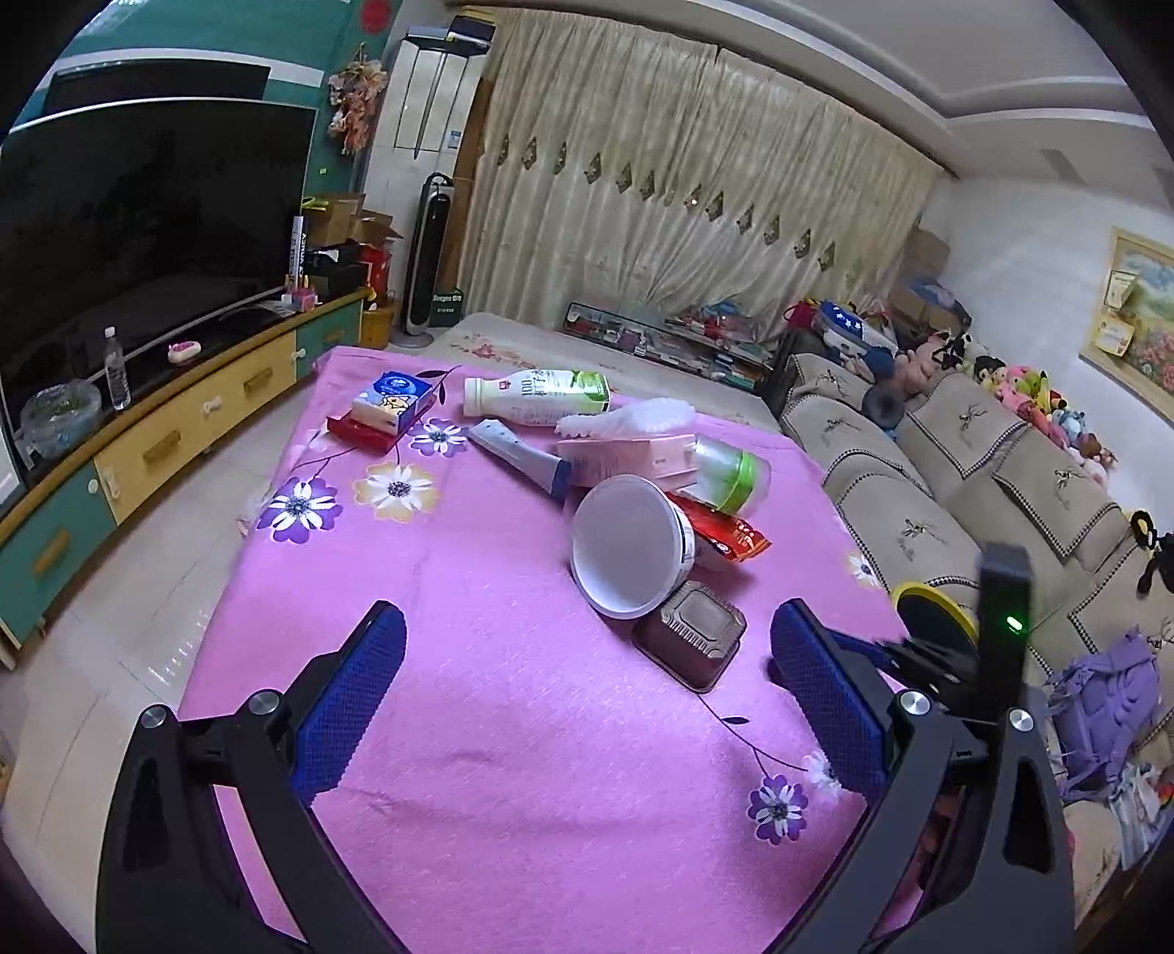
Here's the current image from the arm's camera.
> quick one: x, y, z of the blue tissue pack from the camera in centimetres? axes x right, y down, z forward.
(-18.0, -8.1, 39.9)
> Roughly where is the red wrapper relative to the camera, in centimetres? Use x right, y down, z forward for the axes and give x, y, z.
(11.5, 4.0, 35.6)
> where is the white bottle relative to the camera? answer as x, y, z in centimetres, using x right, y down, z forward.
(-4.3, -9.3, 45.0)
